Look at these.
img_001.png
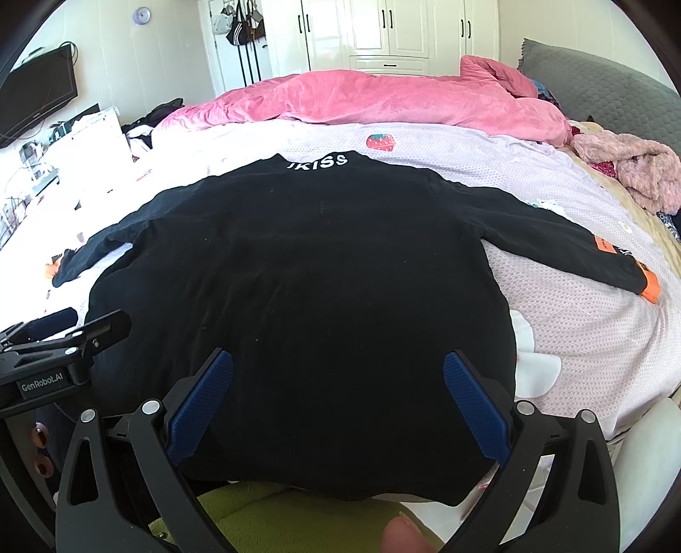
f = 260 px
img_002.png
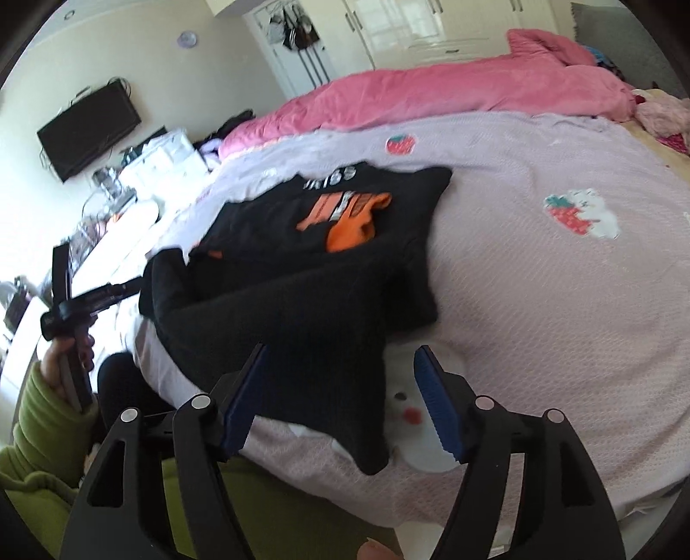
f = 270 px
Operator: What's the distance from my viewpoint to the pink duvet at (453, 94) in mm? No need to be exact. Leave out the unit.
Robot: 398
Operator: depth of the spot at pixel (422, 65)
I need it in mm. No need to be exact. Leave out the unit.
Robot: 1807
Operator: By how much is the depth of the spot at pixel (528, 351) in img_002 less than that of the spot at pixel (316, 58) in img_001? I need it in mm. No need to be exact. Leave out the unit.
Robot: 1762
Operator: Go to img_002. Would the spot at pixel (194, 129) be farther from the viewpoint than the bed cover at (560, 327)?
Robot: Yes
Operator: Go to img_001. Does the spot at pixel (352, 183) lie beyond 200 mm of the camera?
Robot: Yes
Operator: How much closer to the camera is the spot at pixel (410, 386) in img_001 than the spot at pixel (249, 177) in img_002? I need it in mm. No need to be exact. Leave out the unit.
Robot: 454
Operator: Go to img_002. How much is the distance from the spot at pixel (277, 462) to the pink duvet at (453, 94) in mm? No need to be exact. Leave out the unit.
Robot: 628
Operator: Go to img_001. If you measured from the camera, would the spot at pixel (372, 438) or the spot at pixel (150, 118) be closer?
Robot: spot at pixel (372, 438)
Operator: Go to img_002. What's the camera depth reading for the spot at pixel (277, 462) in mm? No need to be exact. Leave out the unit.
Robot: 161
